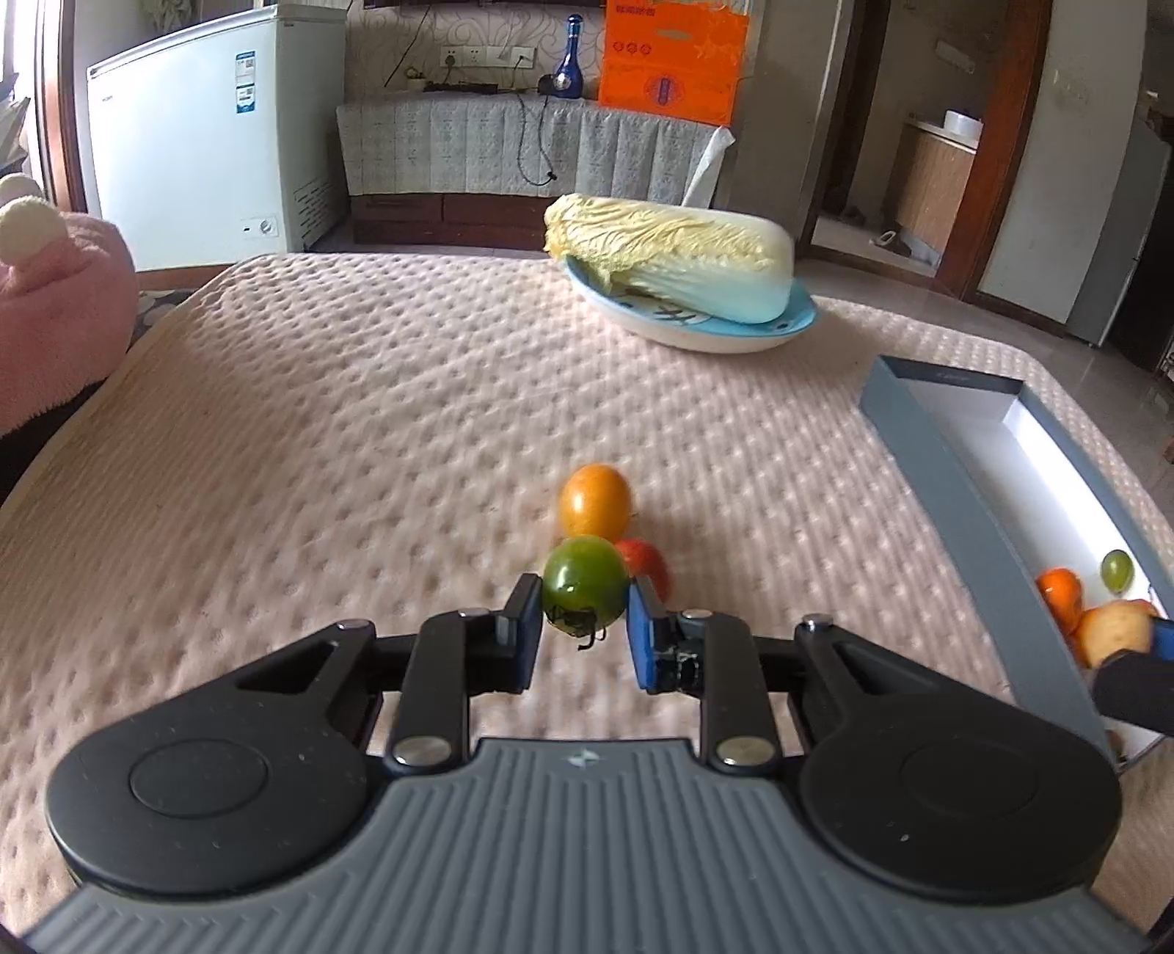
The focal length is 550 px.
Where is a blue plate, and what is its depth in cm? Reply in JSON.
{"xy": [723, 343], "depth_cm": 35.1}
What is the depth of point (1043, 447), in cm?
32.2
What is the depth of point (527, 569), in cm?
22.7
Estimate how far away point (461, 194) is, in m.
1.540
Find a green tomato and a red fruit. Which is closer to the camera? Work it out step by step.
Green tomato: pixel (585, 577), depth ≈ 14.0 cm
Red fruit: pixel (646, 555), depth ≈ 20.3 cm
Compare the depths: 14.0 < 20.3
Answer: green tomato
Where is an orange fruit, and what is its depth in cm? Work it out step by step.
Position in the image: (596, 494)
Edges: (560, 496), (631, 506)
Apparent span = √((631 − 560)² + (506 − 496)²) = 72 px
Real span ≈ 3.1 cm
Distance from the camera = focal length × real span ÷ apparent span = 550 × 3.1 ÷ 72 = 23.7 cm
